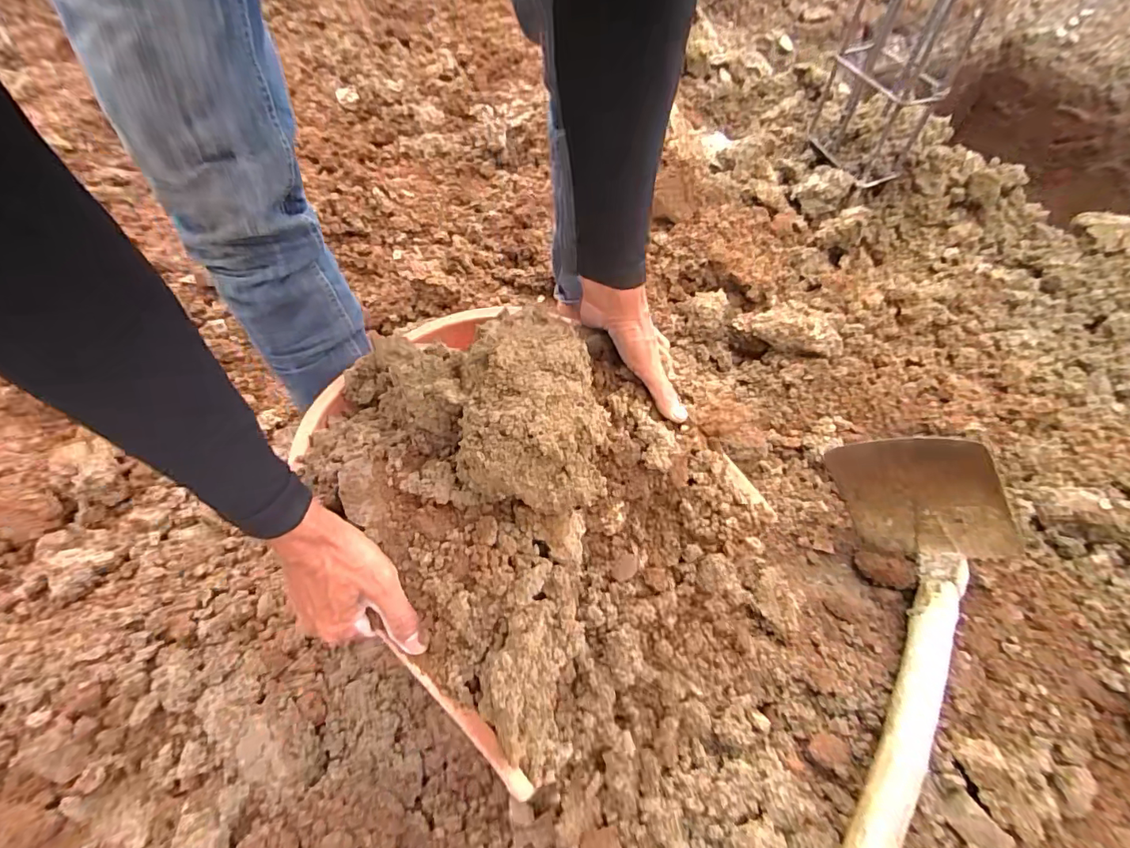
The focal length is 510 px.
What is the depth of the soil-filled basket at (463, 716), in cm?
44.3
